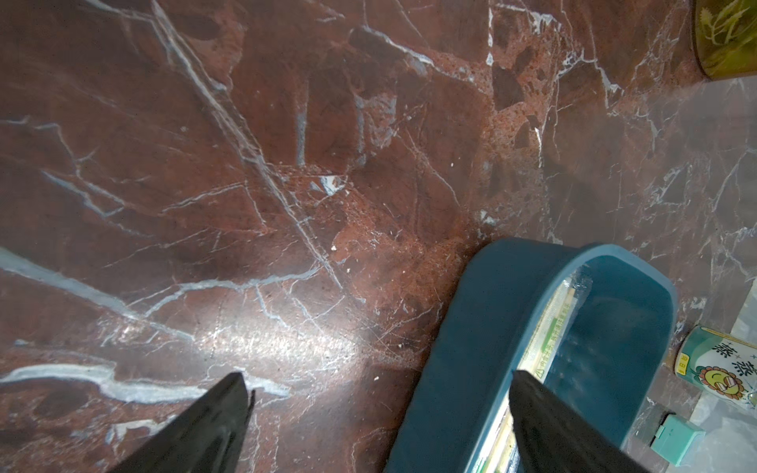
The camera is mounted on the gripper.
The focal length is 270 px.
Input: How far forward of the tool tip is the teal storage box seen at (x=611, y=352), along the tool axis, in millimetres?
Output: 88
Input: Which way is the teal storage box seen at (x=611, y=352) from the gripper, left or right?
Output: right
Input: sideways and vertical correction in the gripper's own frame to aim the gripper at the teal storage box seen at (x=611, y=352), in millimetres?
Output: right: 189, down: 87
